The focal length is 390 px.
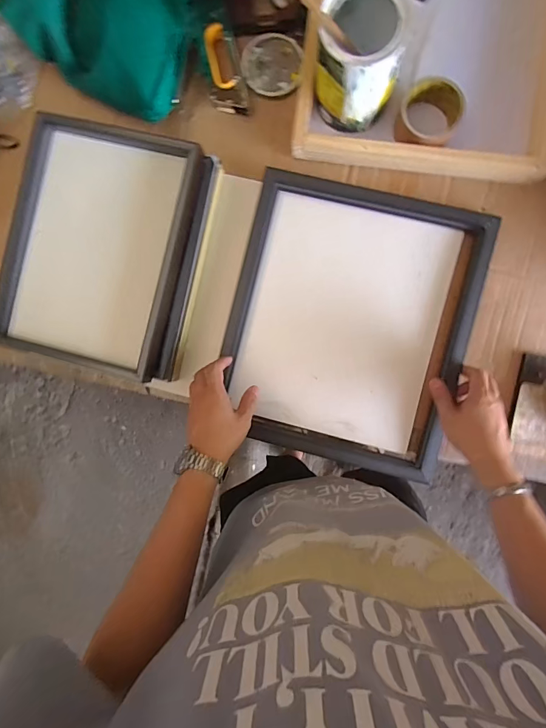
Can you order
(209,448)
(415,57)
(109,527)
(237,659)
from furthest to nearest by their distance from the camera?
1. (109,527)
2. (415,57)
3. (209,448)
4. (237,659)

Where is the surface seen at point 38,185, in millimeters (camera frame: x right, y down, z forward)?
(-330, -251, 544)

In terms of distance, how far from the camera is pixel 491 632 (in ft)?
0.927

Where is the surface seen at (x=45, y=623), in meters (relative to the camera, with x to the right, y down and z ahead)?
(-0.856, 0.980, 1.460)

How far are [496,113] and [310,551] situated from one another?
2.111 ft

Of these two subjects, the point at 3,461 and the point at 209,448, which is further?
the point at 3,461

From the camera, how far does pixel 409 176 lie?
0.571m

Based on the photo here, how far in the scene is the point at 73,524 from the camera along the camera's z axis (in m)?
1.410

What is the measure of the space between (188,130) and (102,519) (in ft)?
4.357

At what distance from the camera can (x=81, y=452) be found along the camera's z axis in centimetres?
141.8

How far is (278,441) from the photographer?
574 mm

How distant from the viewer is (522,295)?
56.2 cm

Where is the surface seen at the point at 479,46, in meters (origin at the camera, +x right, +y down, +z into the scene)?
(0.296, -0.455, 0.556)

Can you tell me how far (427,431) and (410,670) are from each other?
363 millimetres

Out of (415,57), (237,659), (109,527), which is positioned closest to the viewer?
(237,659)

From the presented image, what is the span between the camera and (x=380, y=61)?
45.8 cm

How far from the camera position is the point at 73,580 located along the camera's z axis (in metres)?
1.398

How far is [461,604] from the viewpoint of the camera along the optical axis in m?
0.310

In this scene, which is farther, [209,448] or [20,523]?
[20,523]

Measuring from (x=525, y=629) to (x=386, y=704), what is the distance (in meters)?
0.137

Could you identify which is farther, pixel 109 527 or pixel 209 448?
pixel 109 527

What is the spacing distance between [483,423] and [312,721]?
1.256 feet

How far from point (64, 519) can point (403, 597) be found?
4.714 ft
